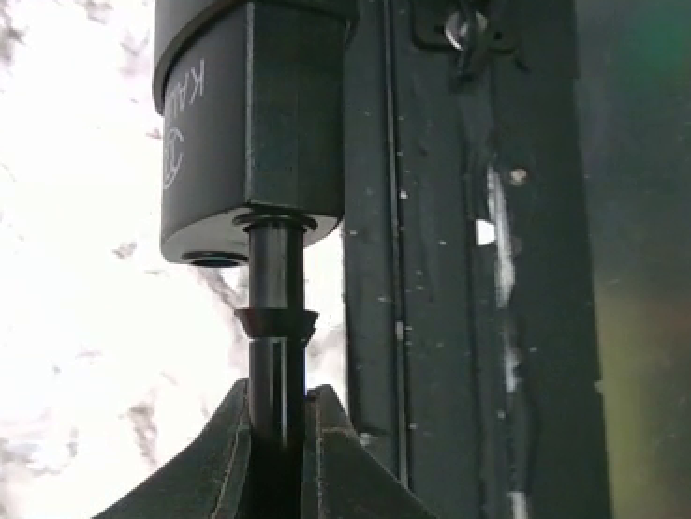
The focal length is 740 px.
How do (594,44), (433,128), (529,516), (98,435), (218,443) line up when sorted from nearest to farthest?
(218,443), (98,435), (529,516), (433,128), (594,44)

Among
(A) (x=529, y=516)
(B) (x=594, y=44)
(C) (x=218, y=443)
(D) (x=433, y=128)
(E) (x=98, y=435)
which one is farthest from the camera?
(B) (x=594, y=44)

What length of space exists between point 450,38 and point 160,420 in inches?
11.50

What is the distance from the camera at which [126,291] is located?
39.5 centimetres

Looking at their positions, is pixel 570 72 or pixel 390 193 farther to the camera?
pixel 570 72

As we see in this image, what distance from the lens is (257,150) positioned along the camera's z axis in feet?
0.34

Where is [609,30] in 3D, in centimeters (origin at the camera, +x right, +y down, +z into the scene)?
(17.7, -15.3, 50.9)

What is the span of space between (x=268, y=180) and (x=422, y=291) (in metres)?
0.34

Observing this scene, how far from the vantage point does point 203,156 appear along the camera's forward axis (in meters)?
0.11

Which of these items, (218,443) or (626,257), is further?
(626,257)

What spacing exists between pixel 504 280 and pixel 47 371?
10.47 inches

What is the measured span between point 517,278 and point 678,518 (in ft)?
0.58

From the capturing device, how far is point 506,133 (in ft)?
1.54

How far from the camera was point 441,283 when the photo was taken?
44.1cm

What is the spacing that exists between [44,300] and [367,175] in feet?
0.65

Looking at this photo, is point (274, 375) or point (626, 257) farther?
point (626, 257)

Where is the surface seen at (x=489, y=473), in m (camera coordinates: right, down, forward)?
(0.083, 0.124, 0.420)

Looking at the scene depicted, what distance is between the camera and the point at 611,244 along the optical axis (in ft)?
1.55

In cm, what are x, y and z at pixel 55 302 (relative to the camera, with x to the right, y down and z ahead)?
(-15.5, 2.3, 38.4)

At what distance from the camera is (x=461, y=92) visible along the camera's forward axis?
1.546 feet

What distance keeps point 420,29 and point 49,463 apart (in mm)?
335

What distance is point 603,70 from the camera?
0.50 metres

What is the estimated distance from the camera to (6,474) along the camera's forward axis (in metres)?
0.36
